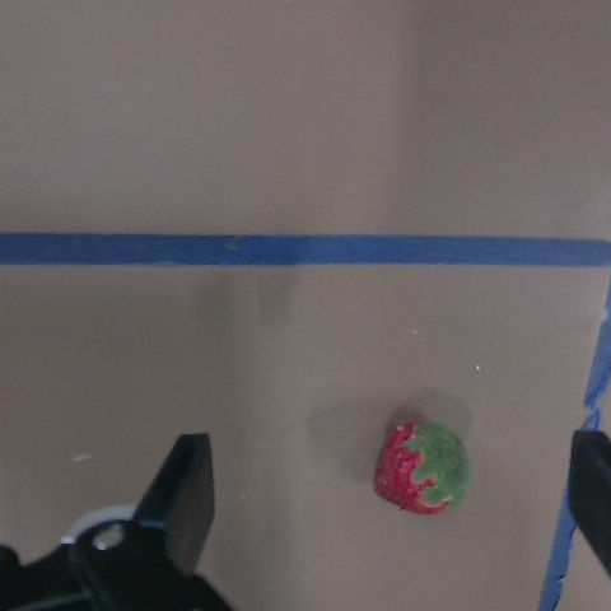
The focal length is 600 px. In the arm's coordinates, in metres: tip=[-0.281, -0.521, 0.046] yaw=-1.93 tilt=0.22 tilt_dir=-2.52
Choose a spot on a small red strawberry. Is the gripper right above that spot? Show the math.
Small red strawberry: pixel (421, 470)
Spot straight below the gripper: (355, 368)
Error right in the picture ≈ 0.017 m
Error up in the picture ≈ -0.026 m
Picture right, in the arm's axes = (cos(yaw), sin(yaw)) = (cos(-1.93), sin(-1.93)) = (-0.352, -0.936)
Picture up, in the arm's axes = (-sin(yaw), cos(yaw)) = (0.936, -0.352)
Move = error right × picture right + error up × picture up = 0.017 × (-0.352, -0.936) + (-0.026) × (0.936, -0.352) = (-0.030, -0.007) m
Goal = tip + move = (-0.281, -0.521) + (-0.030, -0.007) = (-0.311, -0.528) m
Distance to move = √((-0.030)² + (-0.007)²) = 0.031 m
Lined up (within 0.02 m)? 0.031 ≥ 0.02, so no
